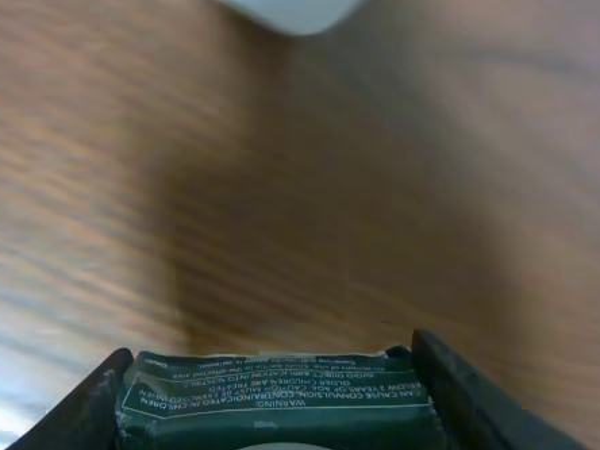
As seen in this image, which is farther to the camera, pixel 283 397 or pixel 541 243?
pixel 541 243

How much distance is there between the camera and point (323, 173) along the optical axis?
18.1 centimetres

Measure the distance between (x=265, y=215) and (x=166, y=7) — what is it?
85 millimetres

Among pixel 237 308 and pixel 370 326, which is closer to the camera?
pixel 237 308

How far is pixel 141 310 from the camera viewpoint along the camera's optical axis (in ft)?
0.492

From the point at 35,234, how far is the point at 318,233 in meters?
0.103

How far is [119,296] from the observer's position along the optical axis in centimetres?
14.7

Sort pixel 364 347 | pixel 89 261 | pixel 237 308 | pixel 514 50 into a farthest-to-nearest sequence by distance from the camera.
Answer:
pixel 514 50
pixel 364 347
pixel 237 308
pixel 89 261

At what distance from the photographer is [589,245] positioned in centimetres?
24.9

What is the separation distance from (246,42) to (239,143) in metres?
0.040

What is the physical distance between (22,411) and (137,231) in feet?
0.225

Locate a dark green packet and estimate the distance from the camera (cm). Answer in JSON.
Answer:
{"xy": [276, 399], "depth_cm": 7.4}

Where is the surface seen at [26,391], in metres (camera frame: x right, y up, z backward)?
(-0.089, -0.054, -0.134)

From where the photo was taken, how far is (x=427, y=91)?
0.203m

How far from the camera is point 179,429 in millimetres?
69

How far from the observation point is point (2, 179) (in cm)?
13.1

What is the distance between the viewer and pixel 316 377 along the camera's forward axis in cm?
8.0

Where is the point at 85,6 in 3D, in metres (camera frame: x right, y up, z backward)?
(-0.073, 0.075, -0.142)
